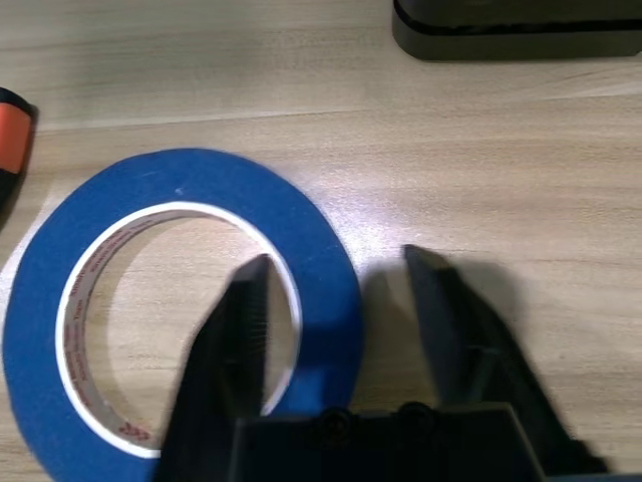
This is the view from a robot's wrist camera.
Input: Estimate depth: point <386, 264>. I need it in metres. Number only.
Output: 0.158
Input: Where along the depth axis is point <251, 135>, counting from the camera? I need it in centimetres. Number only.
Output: 16.9
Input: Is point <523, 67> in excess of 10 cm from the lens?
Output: yep
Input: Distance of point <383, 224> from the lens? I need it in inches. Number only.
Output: 6.3
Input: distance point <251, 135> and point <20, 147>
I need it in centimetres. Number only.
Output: 10.1
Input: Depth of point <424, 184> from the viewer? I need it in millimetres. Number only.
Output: 160
